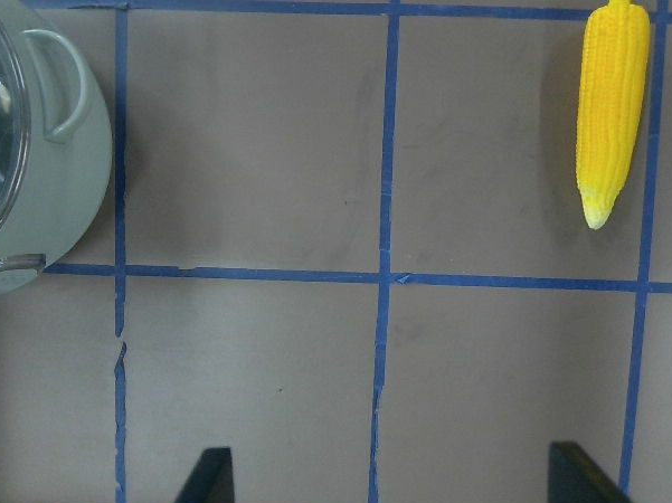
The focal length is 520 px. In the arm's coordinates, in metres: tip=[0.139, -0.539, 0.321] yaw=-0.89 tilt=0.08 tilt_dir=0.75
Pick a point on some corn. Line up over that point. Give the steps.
Corn: at (616, 45)
Going straight down, the gripper lands at: (367, 323)
Error right in the image ~ 0.205 m
Error up in the image ~ 0.228 m
Image right, in the arm's axes = (cos(yaw), sin(yaw)) = (cos(-0.89), sin(-0.89)) = (0.629, -0.777)
Image up, in the arm's axes = (-sin(yaw), cos(yaw)) = (0.777, 0.629)
Move = error right * image right + error up * image up = 0.205 * (0.629, -0.777) + 0.228 * (0.777, 0.629) = (0.306, -0.016) m
Target = tip + move = (0.139, -0.539) + (0.306, -0.016) = (0.445, -0.555) m
Length of the move = sqrt(0.306**2 + (-0.016)**2) = 0.306 m
Lined up before the move (within 0.02 m)? 0.306 >= 0.02, so no
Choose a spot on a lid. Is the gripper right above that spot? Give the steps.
Lid: at (12, 108)
Going straight down, the gripper lands at: (367, 323)
Error right in the image ~ -0.229 m
Error up in the image ~ 0.165 m
Image right, in the arm's axes = (cos(yaw), sin(yaw)) = (cos(-0.89), sin(-0.89)) = (0.629, -0.777)
Image up, in the arm's axes = (-sin(yaw), cos(yaw)) = (0.777, 0.629)
Move = error right * image right + error up * image up = -0.229 * (0.629, -0.777) + 0.165 * (0.777, 0.629) = (-0.016, 0.282) m
Target = tip + move = (0.139, -0.539) + (-0.016, 0.282) = (0.123, -0.257) m
Length of the move = sqrt((-0.016)**2 + 0.282**2) = 0.282 m
Lined up (within 0.02 m)? 0.282 >= 0.02, so no
